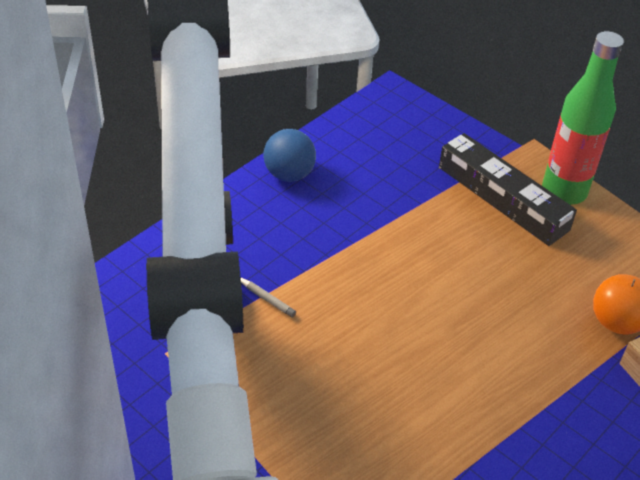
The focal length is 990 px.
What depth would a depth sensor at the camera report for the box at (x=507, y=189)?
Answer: Somewhere near 1214 mm.
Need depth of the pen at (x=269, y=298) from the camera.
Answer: It's about 1117 mm away.
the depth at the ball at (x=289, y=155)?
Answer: Around 1217 mm.
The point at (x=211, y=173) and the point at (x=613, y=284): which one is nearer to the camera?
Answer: The point at (x=211, y=173).
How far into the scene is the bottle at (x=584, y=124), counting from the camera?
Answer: Approximately 1162 mm.
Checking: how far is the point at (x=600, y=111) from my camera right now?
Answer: The camera is 1151 mm from the point at (x=600, y=111).
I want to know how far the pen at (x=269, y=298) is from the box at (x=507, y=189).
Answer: Approximately 330 mm.
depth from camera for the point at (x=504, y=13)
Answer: That's 2893 mm.
